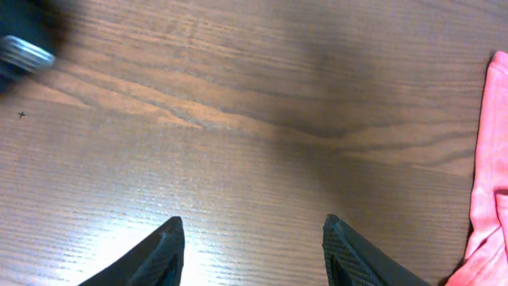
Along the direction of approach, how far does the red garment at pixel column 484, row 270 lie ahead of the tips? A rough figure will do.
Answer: 102 mm
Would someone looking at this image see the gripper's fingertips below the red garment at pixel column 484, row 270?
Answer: no
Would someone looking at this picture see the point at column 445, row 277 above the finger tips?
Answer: no
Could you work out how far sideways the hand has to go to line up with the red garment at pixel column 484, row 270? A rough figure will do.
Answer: 223 mm right
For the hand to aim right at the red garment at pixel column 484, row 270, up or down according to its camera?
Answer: down
